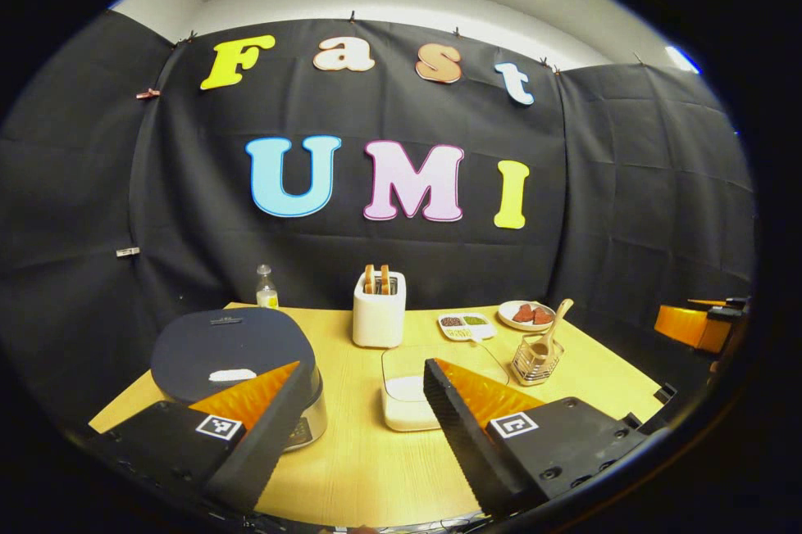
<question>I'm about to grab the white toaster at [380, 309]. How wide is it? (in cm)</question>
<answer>About 11.6 centimetres across.</answer>
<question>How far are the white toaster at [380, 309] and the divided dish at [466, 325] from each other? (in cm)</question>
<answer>Around 29.5 centimetres, point to point.</answer>
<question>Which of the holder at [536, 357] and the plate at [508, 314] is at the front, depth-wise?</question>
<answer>The holder sits closer.</answer>
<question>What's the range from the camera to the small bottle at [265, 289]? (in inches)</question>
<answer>27.5 inches.</answer>
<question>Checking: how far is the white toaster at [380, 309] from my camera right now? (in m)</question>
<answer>Approximately 0.560 metres.</answer>
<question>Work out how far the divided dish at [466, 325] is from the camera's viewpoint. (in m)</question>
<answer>The camera is 0.672 metres from the divided dish at [466, 325].</answer>
